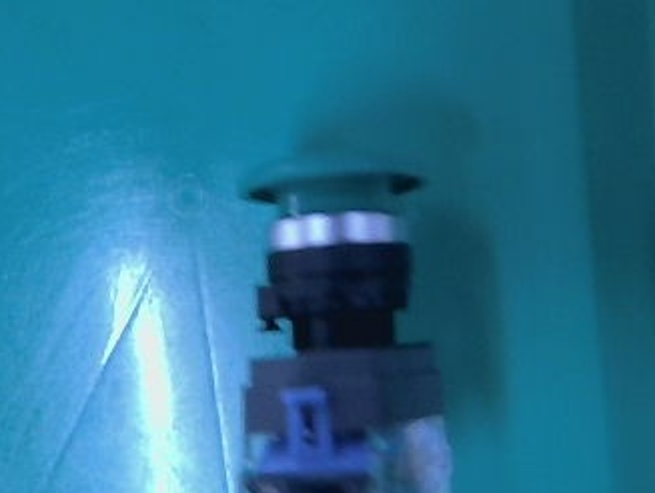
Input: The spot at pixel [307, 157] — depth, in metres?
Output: 0.209
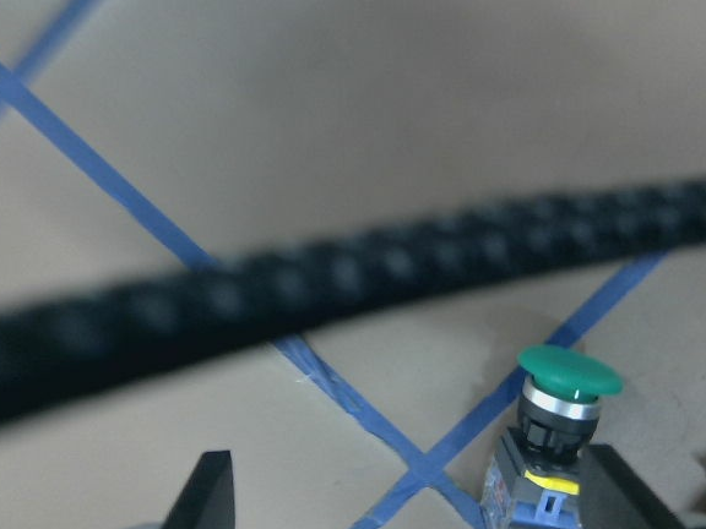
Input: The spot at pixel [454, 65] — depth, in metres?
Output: 0.223
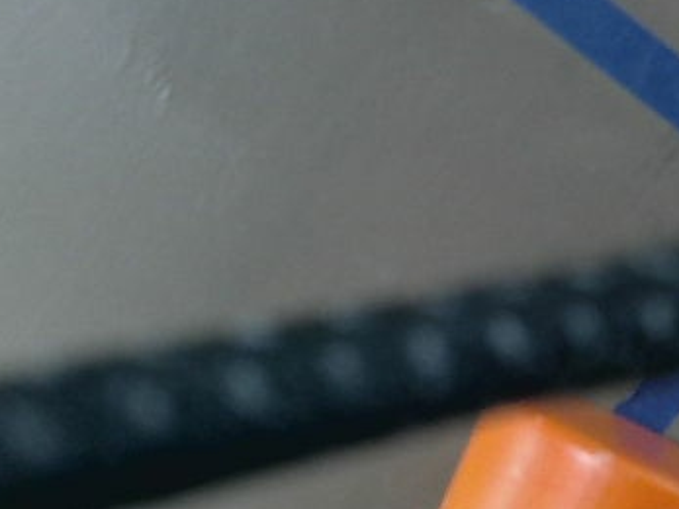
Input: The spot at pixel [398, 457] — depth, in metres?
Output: 0.160
